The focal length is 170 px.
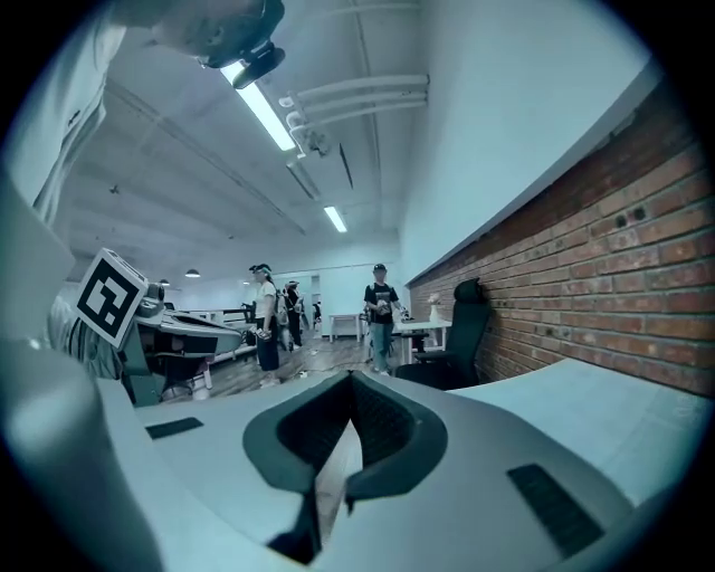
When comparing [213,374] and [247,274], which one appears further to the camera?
[247,274]

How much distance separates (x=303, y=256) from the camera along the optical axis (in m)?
4.679

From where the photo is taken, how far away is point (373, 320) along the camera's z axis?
2139mm

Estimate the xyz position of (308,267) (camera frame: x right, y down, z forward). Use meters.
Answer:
(-1.295, -0.586, 4.656)

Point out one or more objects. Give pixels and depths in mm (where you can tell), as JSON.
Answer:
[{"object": "brick wall", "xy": [626, 257]}, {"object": "black office chair", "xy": [467, 323], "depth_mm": 1035}]

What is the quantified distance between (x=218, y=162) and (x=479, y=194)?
10.924 ft

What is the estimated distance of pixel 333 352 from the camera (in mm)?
3267

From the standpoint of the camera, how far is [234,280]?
4.295 meters

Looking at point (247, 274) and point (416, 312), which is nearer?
point (416, 312)

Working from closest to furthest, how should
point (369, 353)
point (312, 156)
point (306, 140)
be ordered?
point (306, 140)
point (312, 156)
point (369, 353)

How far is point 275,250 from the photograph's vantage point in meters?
4.648

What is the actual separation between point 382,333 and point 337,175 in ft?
7.251

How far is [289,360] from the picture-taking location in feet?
9.149

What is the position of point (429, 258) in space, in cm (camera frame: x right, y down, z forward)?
(90.9, -36.0, 192.8)

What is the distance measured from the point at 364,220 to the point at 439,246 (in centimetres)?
297.6

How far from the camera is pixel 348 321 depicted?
4.473 m

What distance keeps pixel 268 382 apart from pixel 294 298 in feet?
6.665

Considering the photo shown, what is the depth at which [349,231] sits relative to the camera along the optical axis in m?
4.715
